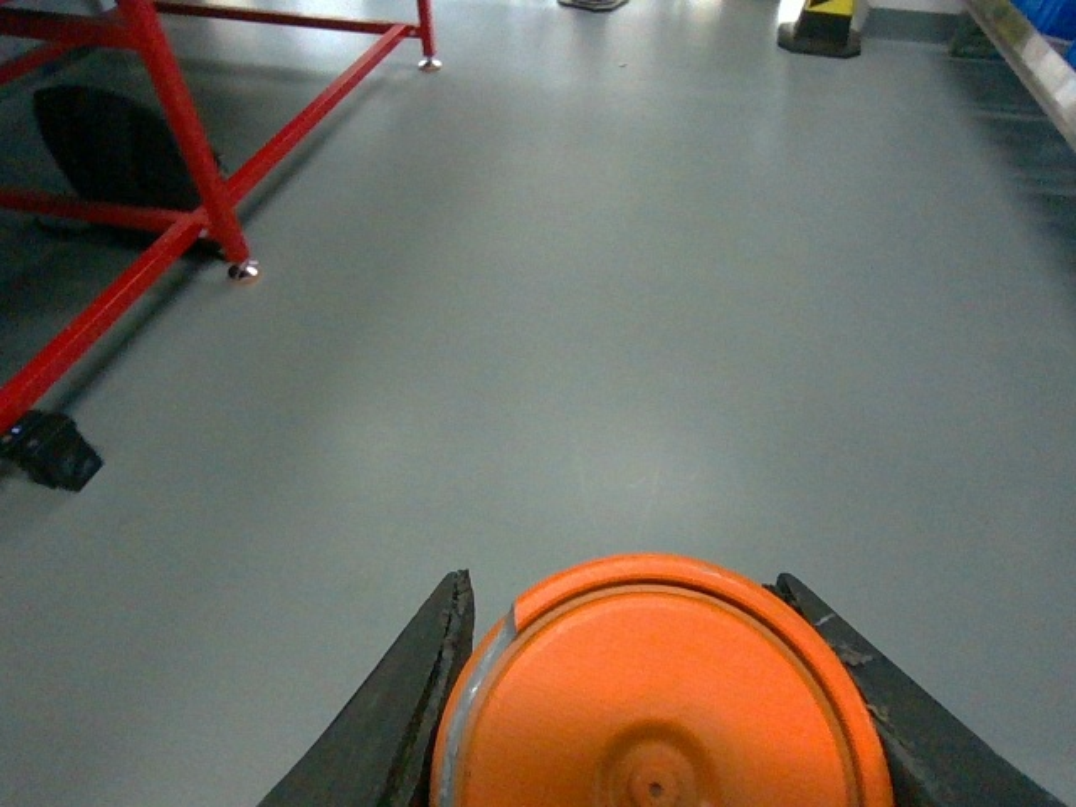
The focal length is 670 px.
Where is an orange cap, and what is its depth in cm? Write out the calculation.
Pixel: (644, 680)
Edge pixels: (459, 680), (851, 680)
Apparent size = 851 − 459 = 392 px
True size ≈ 4.1 cm
Depth = focal length × true size / apparent size = 670 × 4.1 / 392 = 7.0 cm
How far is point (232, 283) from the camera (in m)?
1.695
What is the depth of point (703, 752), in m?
0.064
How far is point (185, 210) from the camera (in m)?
1.654
